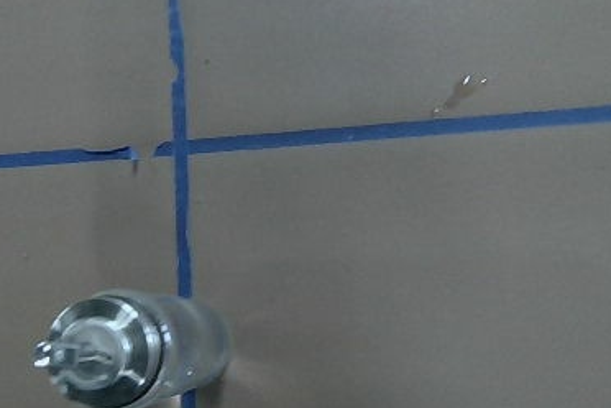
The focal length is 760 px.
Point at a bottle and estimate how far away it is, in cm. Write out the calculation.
Position in the image: (128, 351)
Edge pixels: (109, 291), (151, 403)
Size in pixels = √((151 - 109)² + (403 - 291)²) = 120 px
Real size ≈ 5.7 cm
Depth = focal length × real size / size in pixels = 760 × 5.7 / 120 = 36.1 cm
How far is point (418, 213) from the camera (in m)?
0.48
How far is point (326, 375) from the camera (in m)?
0.49
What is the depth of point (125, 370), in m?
0.34
